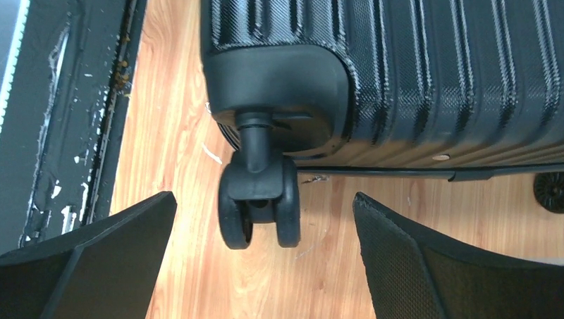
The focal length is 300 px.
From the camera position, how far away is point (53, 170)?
354 mm

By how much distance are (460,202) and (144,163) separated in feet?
1.246

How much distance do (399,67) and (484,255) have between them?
0.316 feet

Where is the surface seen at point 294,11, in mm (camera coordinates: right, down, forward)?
(6, -70, 144)

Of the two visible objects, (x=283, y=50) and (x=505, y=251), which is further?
(x=505, y=251)

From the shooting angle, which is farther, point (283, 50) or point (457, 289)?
point (283, 50)

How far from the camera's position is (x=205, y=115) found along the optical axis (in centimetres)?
36.5

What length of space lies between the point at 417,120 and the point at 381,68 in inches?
1.19

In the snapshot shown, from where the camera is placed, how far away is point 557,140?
0.157 metres

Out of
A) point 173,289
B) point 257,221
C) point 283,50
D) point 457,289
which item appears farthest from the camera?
point 173,289

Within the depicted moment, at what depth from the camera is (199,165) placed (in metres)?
0.360

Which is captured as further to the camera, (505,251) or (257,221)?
(505,251)

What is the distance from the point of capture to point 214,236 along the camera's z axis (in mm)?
355

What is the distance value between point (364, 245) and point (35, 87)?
1.393 ft

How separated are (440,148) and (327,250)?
0.225m

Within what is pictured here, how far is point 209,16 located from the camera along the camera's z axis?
0.143 metres

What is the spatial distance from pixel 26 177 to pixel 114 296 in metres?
0.361

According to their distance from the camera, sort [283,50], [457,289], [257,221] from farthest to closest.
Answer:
1. [257,221]
2. [283,50]
3. [457,289]

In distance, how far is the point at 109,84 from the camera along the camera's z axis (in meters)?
0.366

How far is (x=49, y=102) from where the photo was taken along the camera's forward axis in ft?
1.171

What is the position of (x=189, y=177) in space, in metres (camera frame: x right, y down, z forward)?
(-0.110, 0.022, 0.359)

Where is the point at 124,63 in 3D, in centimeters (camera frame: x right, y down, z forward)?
(-19.8, -12.0, 37.2)

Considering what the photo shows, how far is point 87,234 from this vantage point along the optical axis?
0.089 metres
